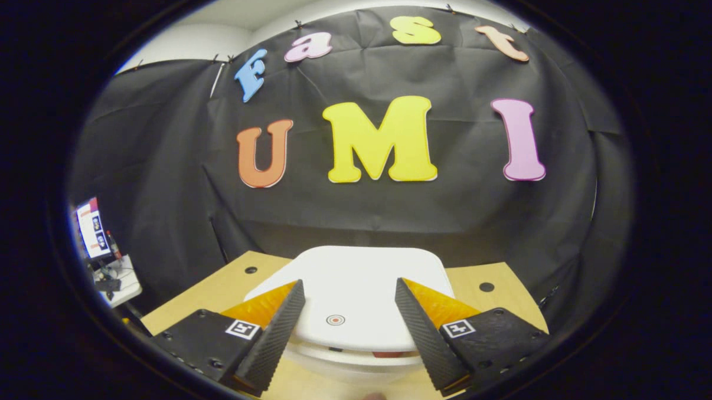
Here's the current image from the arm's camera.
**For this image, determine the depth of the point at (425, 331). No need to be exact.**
7 centimetres

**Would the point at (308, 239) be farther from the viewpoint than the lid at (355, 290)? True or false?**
true

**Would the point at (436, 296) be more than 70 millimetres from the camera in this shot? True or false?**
true

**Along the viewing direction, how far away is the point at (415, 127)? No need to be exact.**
51 centimetres

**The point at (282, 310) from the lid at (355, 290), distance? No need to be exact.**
9 centimetres

